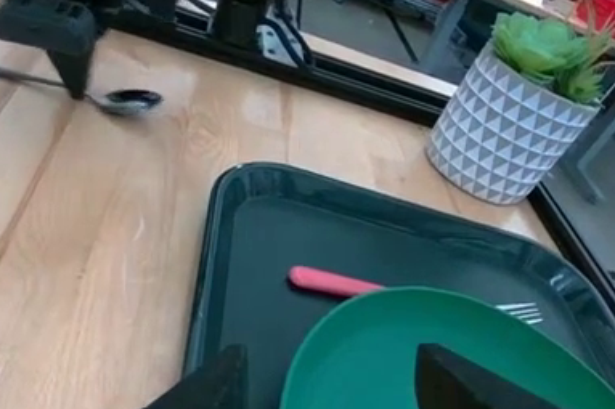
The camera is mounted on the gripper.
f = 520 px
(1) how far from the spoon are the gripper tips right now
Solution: 0.393 m
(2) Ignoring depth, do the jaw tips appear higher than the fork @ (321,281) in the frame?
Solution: no
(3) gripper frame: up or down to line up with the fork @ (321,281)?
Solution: down
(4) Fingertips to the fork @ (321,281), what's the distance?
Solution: 0.255 m
